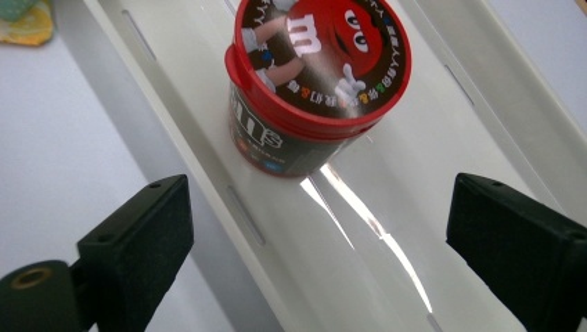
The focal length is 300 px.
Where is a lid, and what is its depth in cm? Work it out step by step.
Position in the image: (323, 57)
Edge pixels: (229, 67), (410, 67)
Size in the image = 410 - 229 = 181 px
True size ≈ 6.4 cm
Depth = focal length × true size / size in the image = 300 × 6.4 / 181 = 10.6 cm
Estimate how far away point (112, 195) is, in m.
0.15
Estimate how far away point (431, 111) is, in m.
0.20
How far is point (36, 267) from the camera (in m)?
0.06
